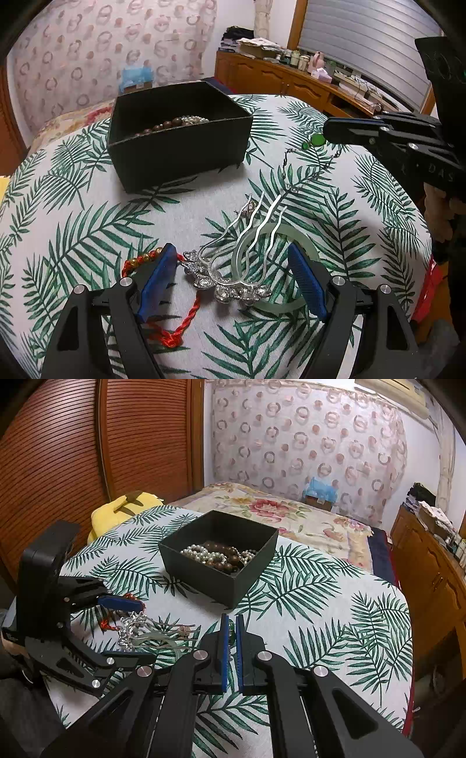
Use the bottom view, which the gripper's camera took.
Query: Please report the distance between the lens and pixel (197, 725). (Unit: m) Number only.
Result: 0.123
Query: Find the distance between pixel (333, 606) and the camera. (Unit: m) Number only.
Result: 0.226
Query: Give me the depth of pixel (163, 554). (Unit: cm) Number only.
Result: 24.1
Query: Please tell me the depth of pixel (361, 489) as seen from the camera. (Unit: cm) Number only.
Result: 139.6
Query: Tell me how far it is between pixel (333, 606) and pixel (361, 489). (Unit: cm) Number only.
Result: 197.8
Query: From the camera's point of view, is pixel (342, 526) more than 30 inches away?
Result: Yes.
